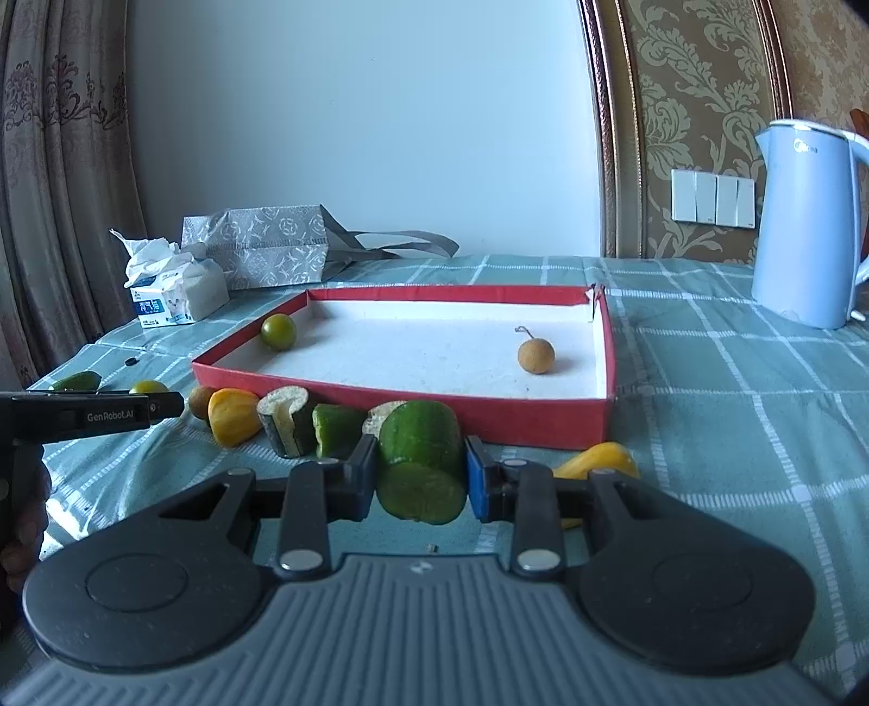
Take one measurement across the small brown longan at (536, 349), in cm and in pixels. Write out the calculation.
Physical span ≈ 2.6 cm
Opposite edges: (517, 351), (553, 348)
Span in the image = √((553 − 517)² + (351 − 348)²) = 36 px
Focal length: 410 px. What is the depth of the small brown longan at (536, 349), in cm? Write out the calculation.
Depth = focal length × physical span / span in the image = 410 × 2.6 / 36 = 29.6 cm
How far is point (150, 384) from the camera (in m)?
0.25
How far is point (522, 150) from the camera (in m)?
0.67
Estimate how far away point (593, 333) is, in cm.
33.2
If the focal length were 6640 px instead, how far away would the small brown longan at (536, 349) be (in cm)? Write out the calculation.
Depth = focal length × physical span / span in the image = 6640 × 2.6 / 36 = 479.6 cm
